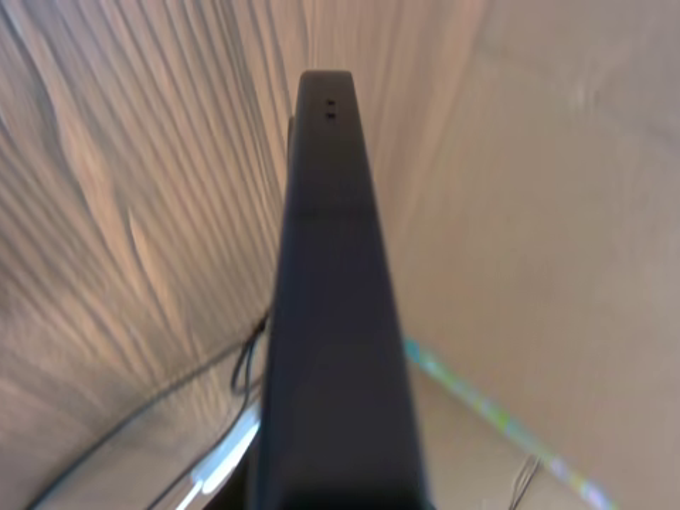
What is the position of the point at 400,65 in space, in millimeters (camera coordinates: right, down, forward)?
(45, -141, 344)

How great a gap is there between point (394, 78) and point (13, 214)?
0.905ft

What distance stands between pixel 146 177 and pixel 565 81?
0.397m

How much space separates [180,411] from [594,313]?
1.724ft

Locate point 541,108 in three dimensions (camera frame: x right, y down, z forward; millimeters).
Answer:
(202, -147, 463)

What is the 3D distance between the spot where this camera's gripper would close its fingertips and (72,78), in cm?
13.2

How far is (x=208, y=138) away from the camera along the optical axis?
216mm

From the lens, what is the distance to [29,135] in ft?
0.472

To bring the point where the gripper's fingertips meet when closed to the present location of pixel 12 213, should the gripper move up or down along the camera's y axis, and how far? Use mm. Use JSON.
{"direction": "up", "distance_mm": 48}

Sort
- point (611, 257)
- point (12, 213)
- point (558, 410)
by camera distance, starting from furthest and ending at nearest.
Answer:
point (558, 410)
point (611, 257)
point (12, 213)

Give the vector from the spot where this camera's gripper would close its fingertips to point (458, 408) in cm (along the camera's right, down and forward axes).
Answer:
(26.3, 30.5, 92.3)

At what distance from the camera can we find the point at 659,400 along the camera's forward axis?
645 mm

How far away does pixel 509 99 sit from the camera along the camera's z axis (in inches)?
18.84

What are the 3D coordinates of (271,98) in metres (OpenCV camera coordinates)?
(-0.036, -0.081, 0.238)

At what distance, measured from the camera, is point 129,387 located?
29.5 centimetres

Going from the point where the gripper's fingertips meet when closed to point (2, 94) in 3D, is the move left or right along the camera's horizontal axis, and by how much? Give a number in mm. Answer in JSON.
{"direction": "left", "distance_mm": 95}

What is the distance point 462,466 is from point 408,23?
901 mm

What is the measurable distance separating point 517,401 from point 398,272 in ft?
1.145

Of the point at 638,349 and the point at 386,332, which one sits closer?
the point at 386,332

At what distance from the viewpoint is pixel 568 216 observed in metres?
0.532

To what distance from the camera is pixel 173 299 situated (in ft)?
0.900

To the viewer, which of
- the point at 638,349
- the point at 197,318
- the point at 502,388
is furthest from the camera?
the point at 502,388

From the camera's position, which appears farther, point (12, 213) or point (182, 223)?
point (182, 223)

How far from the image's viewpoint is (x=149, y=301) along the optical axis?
0.833 feet

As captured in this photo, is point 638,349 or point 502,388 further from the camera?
point 502,388

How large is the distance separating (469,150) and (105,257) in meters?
0.456

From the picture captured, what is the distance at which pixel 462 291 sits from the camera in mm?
767
